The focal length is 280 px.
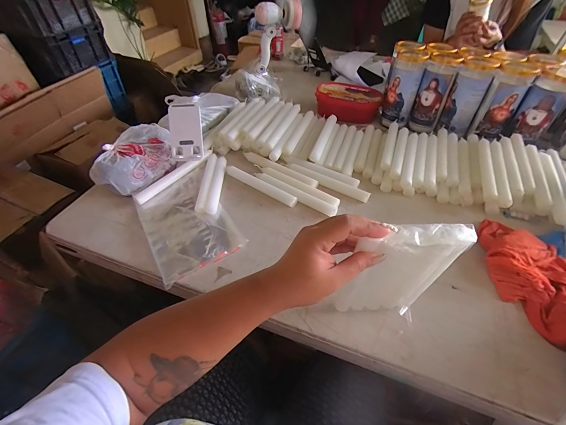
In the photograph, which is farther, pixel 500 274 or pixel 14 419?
pixel 500 274

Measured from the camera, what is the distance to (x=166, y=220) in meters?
0.555

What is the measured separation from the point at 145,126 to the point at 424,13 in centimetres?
137.9

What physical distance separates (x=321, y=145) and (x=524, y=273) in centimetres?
46.2

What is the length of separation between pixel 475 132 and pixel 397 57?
0.272 m

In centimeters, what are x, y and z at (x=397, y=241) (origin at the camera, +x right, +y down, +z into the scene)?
(11.3, 2.9, 27.8)

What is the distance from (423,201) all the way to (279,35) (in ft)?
3.227

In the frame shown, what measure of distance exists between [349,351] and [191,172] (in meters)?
0.492

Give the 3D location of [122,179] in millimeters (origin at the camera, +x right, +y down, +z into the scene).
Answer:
(-332, -69, 588)

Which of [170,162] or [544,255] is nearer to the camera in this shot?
[544,255]

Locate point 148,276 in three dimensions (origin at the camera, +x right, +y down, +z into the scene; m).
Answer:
(-0.239, 0.114, 0.504)

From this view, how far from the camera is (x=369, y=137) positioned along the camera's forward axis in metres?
0.744

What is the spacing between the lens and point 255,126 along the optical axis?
0.726m

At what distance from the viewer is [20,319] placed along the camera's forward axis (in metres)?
0.557

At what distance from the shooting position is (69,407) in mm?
242

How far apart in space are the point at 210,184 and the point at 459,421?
85.2 centimetres

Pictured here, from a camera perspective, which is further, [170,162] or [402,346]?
[170,162]

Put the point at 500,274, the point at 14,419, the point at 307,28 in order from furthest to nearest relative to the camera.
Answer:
the point at 307,28 > the point at 500,274 > the point at 14,419

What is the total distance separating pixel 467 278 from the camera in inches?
18.24

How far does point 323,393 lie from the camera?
1.640 feet

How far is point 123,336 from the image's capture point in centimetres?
30.8

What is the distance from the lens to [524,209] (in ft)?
1.808

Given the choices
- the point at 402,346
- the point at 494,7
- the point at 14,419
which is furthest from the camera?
the point at 494,7
